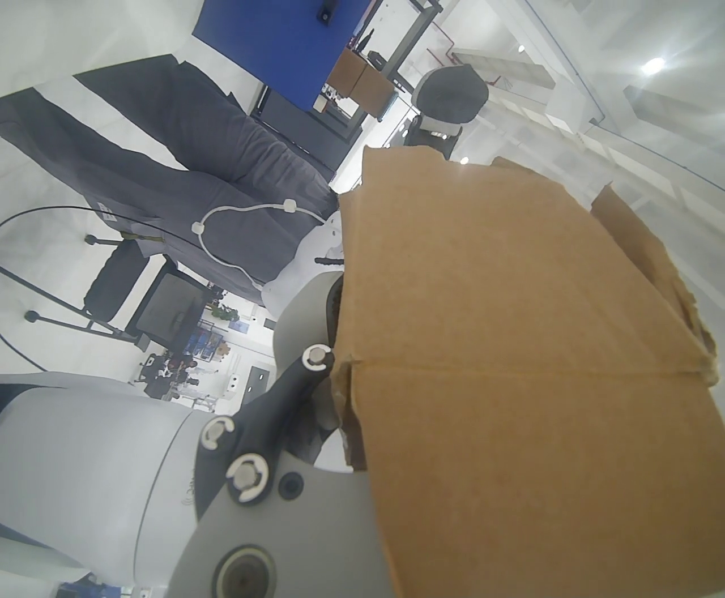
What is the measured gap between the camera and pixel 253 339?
4869mm

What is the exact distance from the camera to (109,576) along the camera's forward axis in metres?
0.24

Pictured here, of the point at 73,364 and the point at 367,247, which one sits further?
the point at 73,364

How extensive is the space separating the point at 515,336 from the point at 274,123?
2.99 metres

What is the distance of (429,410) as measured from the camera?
0.209ft

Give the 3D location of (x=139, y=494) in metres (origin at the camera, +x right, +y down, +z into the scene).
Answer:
(-0.226, 0.207, 0.268)

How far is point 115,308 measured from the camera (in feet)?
4.04

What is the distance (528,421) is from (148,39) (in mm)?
463

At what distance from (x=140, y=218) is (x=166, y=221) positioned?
6.0 centimetres

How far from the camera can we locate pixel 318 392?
0.08 meters

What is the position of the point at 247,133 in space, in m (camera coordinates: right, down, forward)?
(-0.289, -0.454, 0.730)

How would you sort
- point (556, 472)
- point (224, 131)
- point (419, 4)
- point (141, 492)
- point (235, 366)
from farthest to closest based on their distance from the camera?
point (235, 366), point (419, 4), point (224, 131), point (141, 492), point (556, 472)

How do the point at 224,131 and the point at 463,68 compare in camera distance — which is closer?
the point at 463,68

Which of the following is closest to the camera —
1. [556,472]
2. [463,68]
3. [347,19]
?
[556,472]

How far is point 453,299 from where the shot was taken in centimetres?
8.3

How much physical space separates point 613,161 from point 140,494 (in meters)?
6.52

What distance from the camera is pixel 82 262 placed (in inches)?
59.69

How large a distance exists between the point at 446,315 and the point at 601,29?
6.66 metres

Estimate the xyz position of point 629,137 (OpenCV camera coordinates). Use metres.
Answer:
(4.686, -2.732, 4.137)

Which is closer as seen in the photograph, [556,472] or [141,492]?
[556,472]

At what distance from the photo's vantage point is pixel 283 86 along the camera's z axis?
0.50 meters

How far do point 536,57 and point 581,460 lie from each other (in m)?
6.29

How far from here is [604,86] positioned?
4.00m
